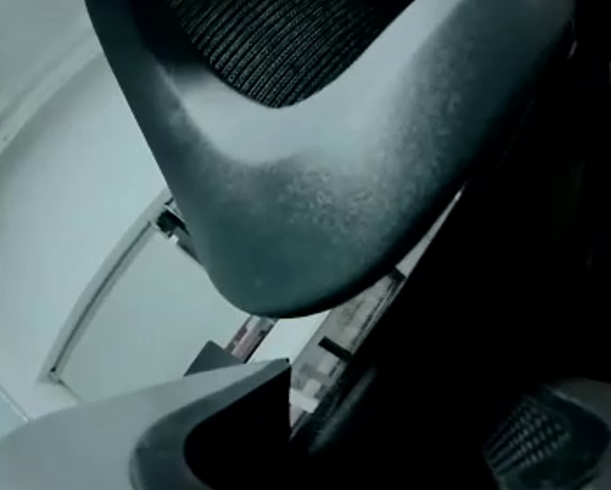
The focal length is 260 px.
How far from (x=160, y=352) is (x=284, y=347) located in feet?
3.46

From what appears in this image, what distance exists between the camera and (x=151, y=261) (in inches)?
68.72

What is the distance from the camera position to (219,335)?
5.884ft

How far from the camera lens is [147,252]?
174.5cm

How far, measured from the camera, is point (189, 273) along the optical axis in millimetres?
1788

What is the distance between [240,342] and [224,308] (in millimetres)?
255

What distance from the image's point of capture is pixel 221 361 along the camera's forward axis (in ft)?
5.20

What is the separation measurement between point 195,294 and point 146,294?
33.0cm

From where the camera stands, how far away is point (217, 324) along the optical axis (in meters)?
1.80

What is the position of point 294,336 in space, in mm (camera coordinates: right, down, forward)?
(-56, 406, 1169)

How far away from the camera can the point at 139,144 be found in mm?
1634

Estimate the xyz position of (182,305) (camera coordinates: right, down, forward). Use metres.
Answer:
(-0.821, 0.397, 1.762)

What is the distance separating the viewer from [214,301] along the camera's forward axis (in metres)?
1.80
